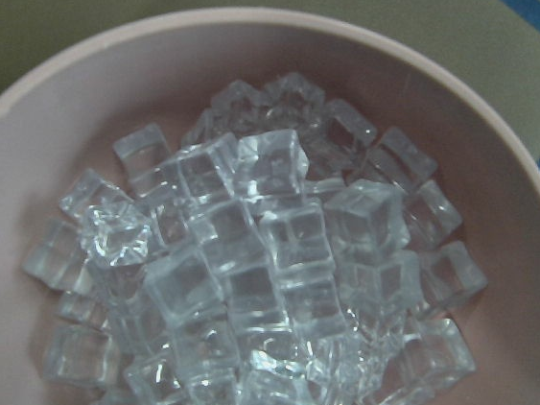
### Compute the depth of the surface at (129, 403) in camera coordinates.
Roughly 18.0 cm.

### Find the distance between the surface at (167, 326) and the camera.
Looks like 17.0 cm.

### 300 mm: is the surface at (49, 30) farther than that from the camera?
No

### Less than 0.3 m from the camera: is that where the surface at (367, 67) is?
Yes

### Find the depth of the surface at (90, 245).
Its depth is about 16.0 cm.

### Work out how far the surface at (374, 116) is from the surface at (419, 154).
2.2 cm

